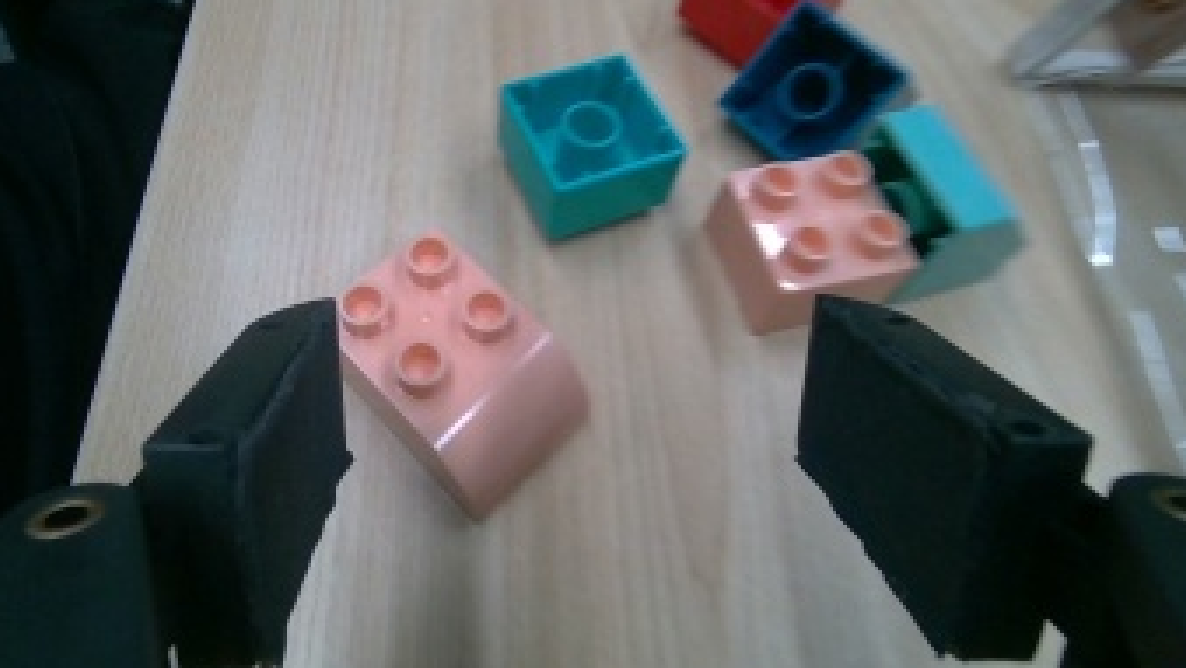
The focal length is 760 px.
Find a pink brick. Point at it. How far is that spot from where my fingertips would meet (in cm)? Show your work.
Where the fingertips would meet: pixel (569, 338), depth ≈ 11.2 cm
Pink brick: pixel (460, 375), depth ≈ 14.0 cm
Forward = object depth − fingertip depth = 14.0 − 11.2 = 2.8 cm
Right of the fingertips ≈ -1.8 cm
Down from the fingertips ≈ 0.8 cm
Total distance = √(forward² + right² + down²) = √(2.8² + (-1.8)² + 0.8²) = 3.4 cm
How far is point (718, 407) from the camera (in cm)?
16.0
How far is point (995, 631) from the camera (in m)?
0.07
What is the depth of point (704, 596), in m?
0.14
